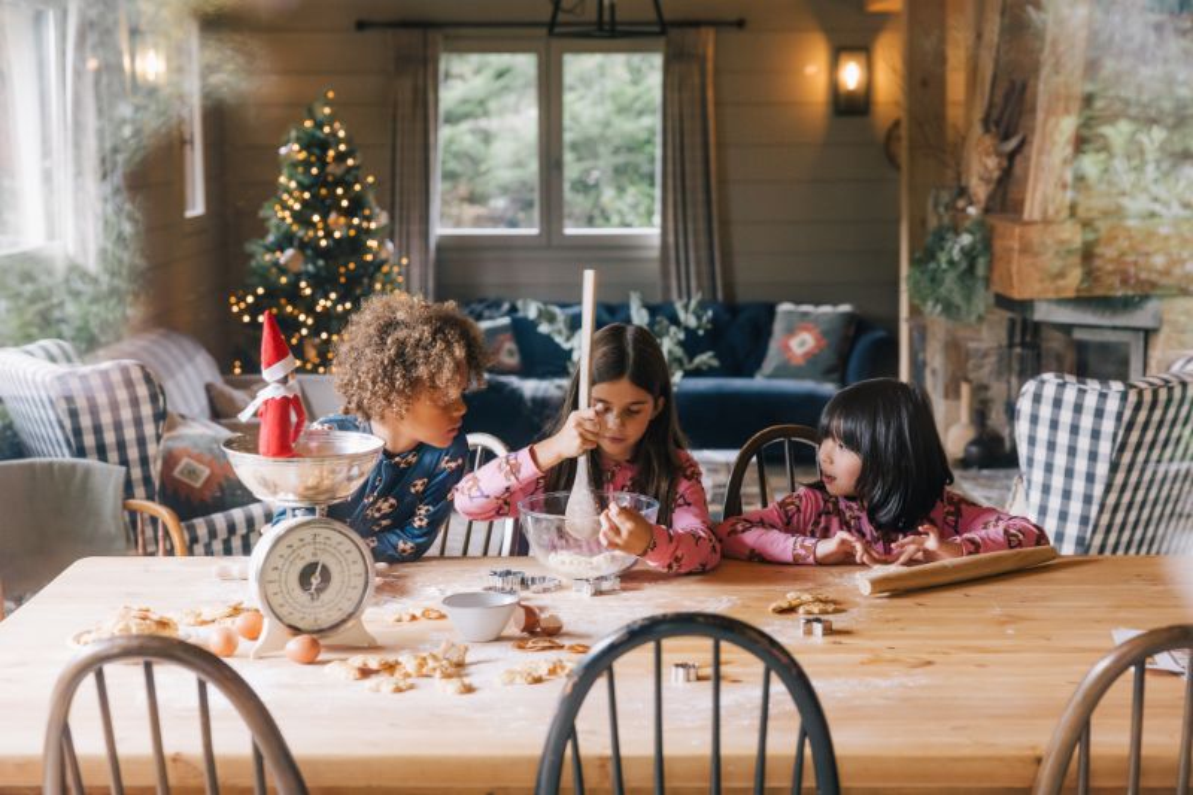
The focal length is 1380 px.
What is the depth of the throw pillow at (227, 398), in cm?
512.5
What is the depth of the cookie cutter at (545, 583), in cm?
187.4
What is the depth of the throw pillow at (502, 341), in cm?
628.5
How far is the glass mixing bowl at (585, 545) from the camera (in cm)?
185.4
